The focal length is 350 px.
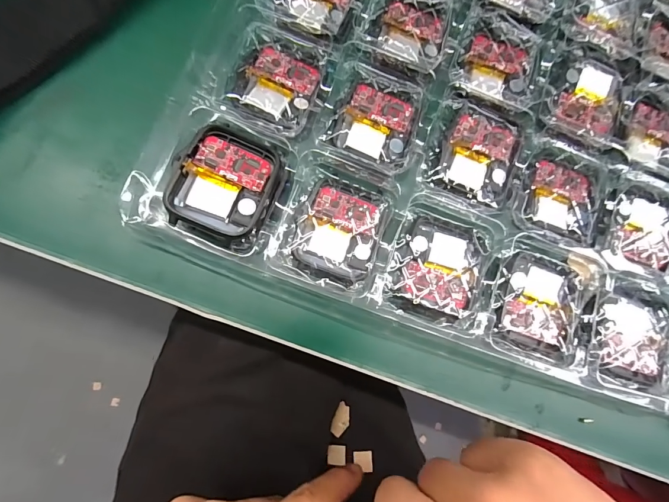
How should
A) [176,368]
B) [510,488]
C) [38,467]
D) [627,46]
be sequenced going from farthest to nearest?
[38,467], [176,368], [627,46], [510,488]

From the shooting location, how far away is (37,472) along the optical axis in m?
0.705

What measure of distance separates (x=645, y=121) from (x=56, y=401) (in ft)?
3.323

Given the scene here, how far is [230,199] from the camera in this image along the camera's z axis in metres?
0.146

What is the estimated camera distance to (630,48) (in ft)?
0.612

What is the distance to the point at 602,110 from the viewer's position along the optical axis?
18.5 cm

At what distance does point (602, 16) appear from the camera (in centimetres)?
18.9

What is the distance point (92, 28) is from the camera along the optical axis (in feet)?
0.538

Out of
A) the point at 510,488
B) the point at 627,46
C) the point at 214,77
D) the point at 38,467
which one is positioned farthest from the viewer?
the point at 38,467

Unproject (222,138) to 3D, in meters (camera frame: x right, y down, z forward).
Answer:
(-0.047, -0.048, 0.149)

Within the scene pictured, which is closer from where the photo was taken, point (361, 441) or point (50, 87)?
point (50, 87)

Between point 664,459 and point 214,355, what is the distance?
249 millimetres

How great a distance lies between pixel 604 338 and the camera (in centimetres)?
15.8

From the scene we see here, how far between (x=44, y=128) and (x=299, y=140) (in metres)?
0.114

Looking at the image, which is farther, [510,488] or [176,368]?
[176,368]

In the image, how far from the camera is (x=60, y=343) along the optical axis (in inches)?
30.48

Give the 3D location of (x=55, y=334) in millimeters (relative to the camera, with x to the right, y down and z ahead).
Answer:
(-613, 183, 774)

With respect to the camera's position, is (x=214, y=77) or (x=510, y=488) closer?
(x=510, y=488)

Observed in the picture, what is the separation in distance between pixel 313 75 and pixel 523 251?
0.130 m

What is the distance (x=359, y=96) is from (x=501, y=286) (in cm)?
11.1

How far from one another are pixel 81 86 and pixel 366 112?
0.438 feet

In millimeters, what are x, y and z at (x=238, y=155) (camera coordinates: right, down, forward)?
(-41, -40, 149)

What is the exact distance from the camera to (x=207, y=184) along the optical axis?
5.71 inches
